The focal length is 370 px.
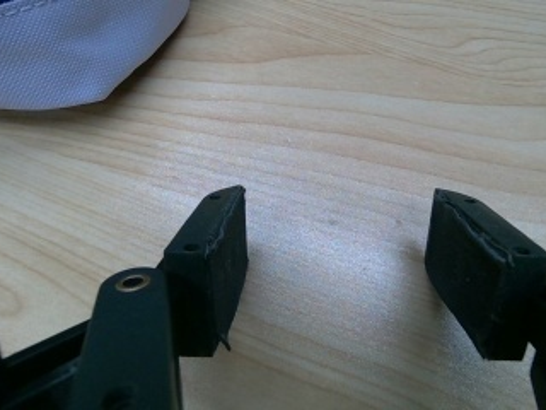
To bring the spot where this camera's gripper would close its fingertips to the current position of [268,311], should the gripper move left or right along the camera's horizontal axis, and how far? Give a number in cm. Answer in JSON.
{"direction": "left", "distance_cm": 2.0}

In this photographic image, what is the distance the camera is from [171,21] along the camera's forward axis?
15.1 centimetres

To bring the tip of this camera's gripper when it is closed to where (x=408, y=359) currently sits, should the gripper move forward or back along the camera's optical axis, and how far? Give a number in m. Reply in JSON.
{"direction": "back", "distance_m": 0.019}

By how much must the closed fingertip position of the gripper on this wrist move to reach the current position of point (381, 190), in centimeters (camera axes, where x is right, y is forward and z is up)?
(1.6, 0.6, 1.1)

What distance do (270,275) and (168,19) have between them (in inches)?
4.27

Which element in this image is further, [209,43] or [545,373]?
[209,43]

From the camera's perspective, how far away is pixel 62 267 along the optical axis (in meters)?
0.113

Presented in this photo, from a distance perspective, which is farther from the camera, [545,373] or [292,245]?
[292,245]

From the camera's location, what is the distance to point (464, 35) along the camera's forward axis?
152 mm

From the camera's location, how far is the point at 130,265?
11.1cm

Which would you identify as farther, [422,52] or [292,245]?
[422,52]

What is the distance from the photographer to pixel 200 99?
14.2 cm

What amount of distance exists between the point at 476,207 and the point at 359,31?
10.9cm

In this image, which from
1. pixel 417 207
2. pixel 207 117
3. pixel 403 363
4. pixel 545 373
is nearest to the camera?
pixel 545 373

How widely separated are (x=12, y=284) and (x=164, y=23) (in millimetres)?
104

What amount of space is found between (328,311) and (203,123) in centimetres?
7.9

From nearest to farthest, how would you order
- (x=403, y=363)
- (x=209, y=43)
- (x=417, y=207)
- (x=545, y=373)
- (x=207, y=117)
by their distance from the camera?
(x=545, y=373) → (x=403, y=363) → (x=417, y=207) → (x=207, y=117) → (x=209, y=43)

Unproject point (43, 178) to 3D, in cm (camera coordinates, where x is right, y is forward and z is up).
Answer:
(-7.5, 12.9, 0.9)

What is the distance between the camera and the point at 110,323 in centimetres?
5.7

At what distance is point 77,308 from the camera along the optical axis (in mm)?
106

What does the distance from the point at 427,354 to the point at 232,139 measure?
91 mm

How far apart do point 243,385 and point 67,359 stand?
43mm

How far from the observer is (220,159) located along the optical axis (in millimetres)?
128

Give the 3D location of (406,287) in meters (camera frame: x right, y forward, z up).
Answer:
(0.038, 0.101, -0.023)

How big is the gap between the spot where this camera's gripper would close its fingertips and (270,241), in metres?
0.020

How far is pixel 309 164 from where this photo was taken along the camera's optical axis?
0.408ft

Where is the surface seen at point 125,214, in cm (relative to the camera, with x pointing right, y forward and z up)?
(-4.6, 12.0, -0.3)
